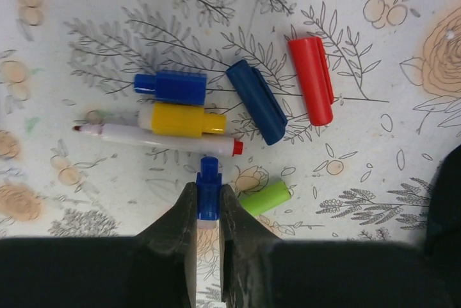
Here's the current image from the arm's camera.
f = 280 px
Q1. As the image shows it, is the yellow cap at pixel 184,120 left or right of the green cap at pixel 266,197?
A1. left

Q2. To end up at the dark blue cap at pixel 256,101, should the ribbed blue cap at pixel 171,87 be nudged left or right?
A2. right

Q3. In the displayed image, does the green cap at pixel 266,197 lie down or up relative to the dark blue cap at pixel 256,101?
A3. down

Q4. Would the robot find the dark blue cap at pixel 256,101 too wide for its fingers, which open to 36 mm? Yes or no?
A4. no

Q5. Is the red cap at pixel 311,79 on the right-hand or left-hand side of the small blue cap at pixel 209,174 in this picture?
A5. right

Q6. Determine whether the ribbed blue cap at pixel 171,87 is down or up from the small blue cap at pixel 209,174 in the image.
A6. up

